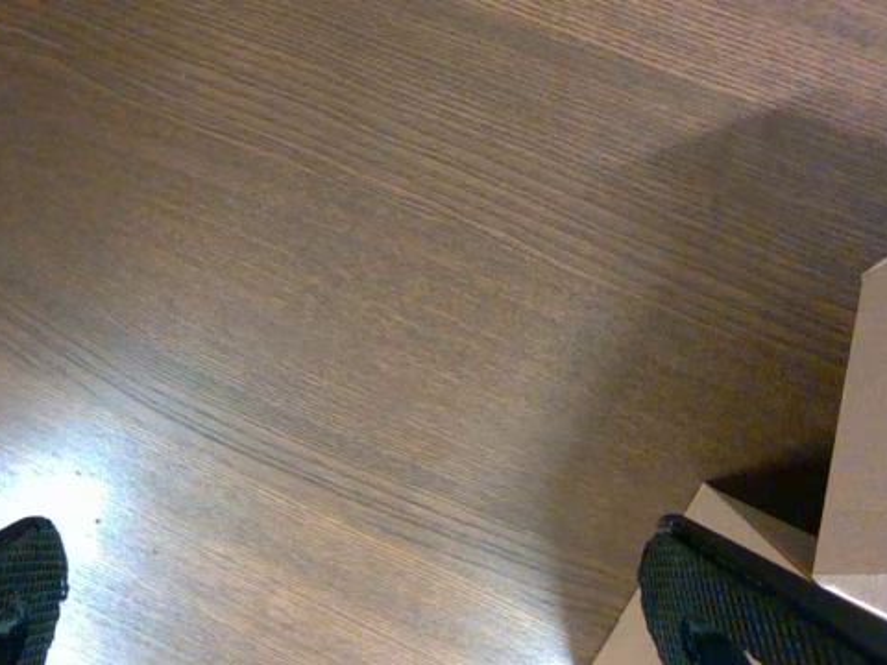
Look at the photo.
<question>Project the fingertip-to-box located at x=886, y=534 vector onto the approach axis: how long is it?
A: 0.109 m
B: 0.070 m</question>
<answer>B: 0.070 m</answer>
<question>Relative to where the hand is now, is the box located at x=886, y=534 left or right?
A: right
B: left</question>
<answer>A: right</answer>
